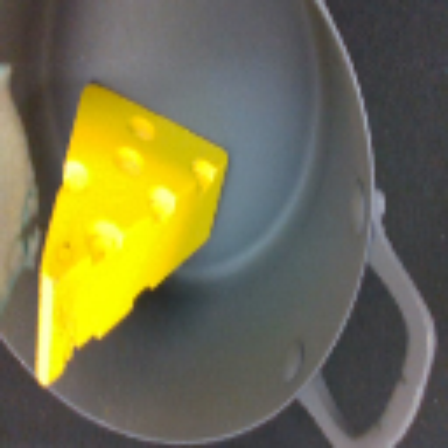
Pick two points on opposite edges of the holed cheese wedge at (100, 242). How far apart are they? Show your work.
Real size ≈ 4.7 cm
Edges: (51, 230), (180, 262)
Apparent size = √((180 - 51)² + (262 - 230)²) = 133 px
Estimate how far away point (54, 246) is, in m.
0.122
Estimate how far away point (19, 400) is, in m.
0.204
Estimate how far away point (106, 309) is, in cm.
13.8
